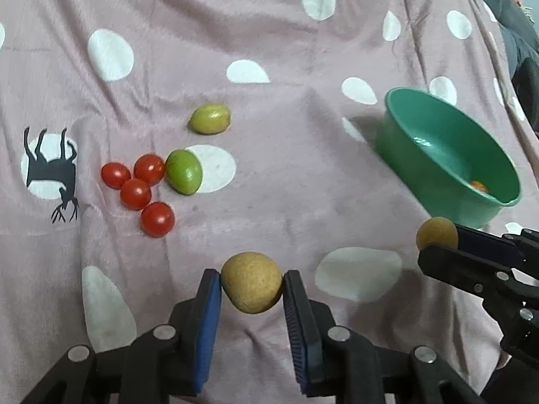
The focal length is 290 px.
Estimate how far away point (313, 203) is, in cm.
27.3
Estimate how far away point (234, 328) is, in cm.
16.2
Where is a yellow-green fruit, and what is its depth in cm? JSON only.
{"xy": [210, 117], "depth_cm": 31.0}
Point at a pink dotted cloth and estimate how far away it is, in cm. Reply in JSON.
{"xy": [278, 40], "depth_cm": 38.7}
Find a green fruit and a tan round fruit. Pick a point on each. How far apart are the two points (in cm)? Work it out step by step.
Green fruit: at (184, 171), depth ≈ 25.1 cm
Tan round fruit: at (251, 282), depth ≈ 11.1 cm
Gap across the image ≈ 8.6 cm
Depth gap = 25.1 - 11.1 = 14.0 cm
Straight-line distance = sqrt(gap across the image^2 + depth gap^2) = sqrt(8.6^2 + 14.0^2) = 16.4 cm
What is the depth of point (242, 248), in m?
0.233
